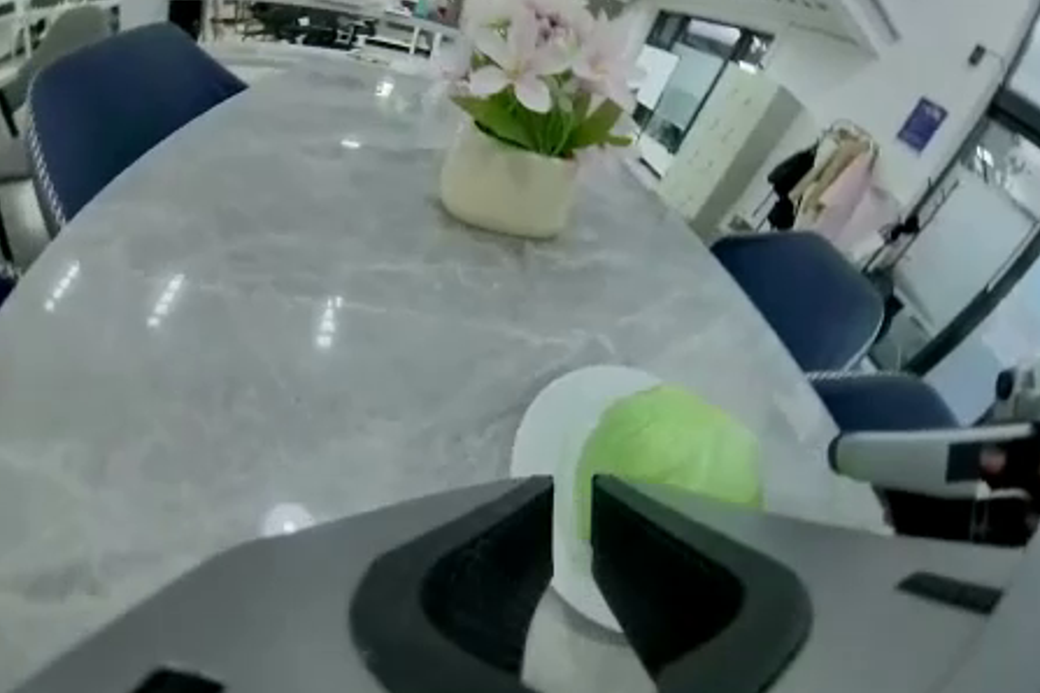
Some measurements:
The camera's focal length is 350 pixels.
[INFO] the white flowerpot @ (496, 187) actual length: 11.5 centimeters
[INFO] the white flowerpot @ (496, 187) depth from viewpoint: 26.2 centimeters
